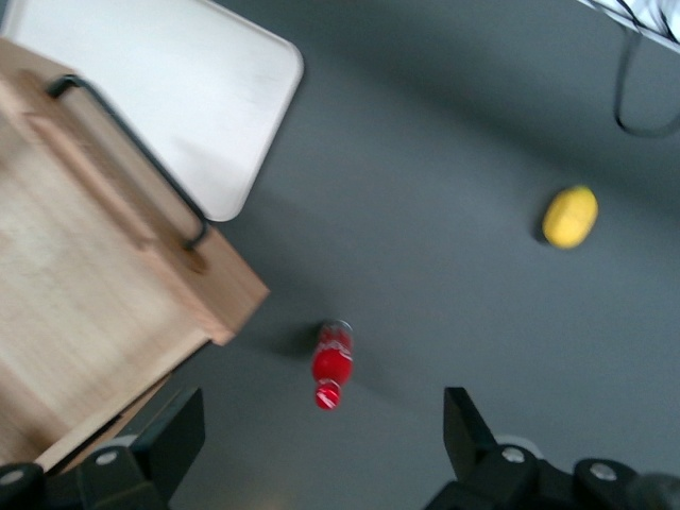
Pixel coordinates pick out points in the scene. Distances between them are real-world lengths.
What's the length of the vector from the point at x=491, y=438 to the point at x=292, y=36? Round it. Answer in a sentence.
My estimate is 0.58 m.
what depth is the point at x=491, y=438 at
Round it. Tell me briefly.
0.10 m, roughly.
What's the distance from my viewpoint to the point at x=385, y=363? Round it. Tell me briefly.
0.65 m from the camera.
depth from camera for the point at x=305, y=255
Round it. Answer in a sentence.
It's 0.62 m away.
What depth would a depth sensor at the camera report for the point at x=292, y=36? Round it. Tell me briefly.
Around 0.55 m.
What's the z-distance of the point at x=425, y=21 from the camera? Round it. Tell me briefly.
0.55 m, roughly.
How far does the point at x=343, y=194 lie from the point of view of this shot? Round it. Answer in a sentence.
I'd estimate 0.60 m.
